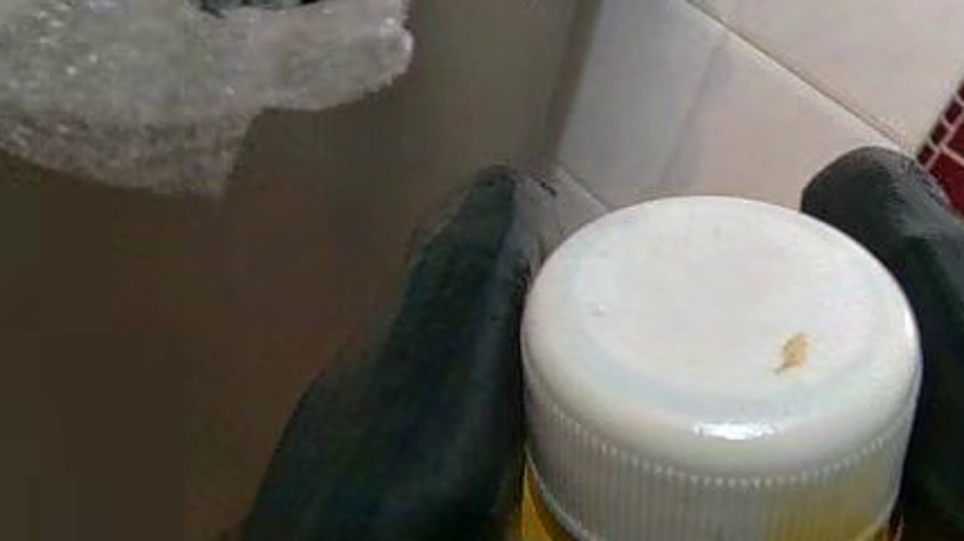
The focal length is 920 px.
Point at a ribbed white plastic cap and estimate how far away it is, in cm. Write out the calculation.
Location: (719, 348)
Opposite edges: (528, 395), (915, 395)
Apparent size = 915 - 528 = 387 px
Physical size ~ 2.6 cm
Distance = focal length * physical size / apparent size = 920 * 2.6 / 387 = 6.2 cm
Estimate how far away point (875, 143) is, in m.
0.639
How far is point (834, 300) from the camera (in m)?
0.067
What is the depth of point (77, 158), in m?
0.302
